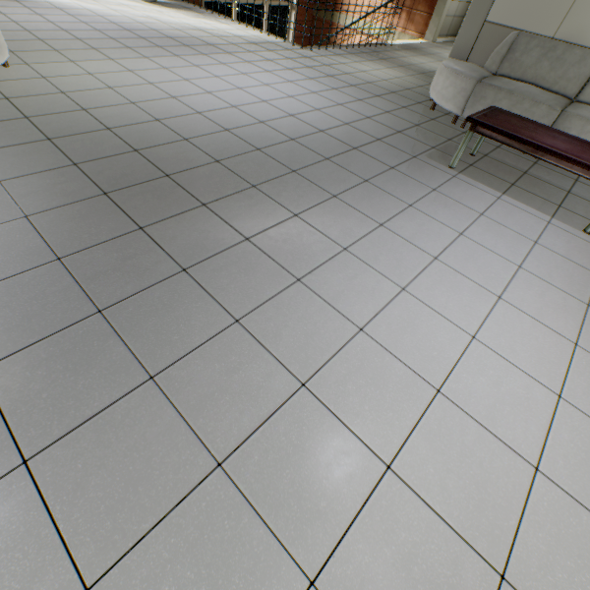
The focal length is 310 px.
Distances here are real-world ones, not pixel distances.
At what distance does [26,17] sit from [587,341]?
27.5 ft

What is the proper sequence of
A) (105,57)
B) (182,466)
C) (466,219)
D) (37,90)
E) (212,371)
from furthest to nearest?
(105,57), (37,90), (466,219), (212,371), (182,466)

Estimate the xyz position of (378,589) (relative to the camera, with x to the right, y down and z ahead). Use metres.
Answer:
(0.28, 1.01, 1.10)

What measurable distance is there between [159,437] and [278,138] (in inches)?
122

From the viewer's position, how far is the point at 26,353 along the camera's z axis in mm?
1445

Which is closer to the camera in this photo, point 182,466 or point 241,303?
point 182,466

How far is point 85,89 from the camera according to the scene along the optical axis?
3.45 meters

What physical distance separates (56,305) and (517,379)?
251cm

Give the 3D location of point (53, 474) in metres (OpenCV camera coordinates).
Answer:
(-0.89, 0.66, 1.17)

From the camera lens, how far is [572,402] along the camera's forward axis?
5.63ft

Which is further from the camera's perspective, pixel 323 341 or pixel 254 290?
pixel 254 290

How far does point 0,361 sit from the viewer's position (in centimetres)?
141

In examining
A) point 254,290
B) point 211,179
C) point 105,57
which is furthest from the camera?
point 105,57

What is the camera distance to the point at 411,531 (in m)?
1.22

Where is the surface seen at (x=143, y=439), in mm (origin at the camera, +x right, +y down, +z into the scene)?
(-616, 582, 1291)

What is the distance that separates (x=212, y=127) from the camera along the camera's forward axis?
3304mm

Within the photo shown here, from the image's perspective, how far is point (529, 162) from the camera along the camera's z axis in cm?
401

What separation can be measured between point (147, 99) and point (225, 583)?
14.0 feet

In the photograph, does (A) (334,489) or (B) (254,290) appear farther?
(B) (254,290)

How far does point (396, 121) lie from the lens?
14.1ft

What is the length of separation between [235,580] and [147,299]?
1299 millimetres

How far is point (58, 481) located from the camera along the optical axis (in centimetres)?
116

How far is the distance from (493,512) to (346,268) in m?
1.43
